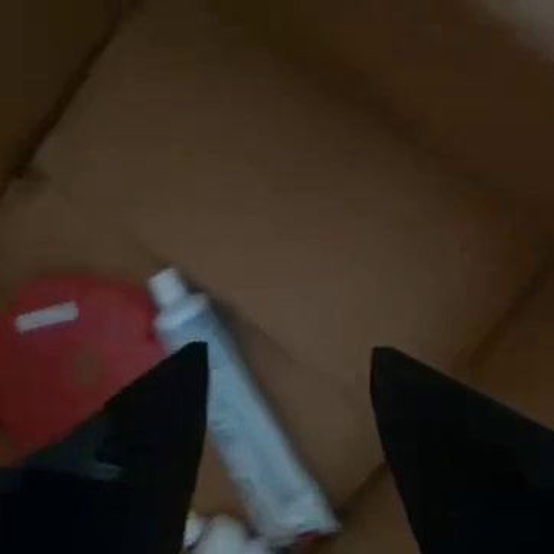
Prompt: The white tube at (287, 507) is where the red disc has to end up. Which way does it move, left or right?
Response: Right

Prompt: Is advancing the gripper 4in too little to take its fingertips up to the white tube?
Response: Yes

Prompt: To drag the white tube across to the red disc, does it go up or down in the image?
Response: Up

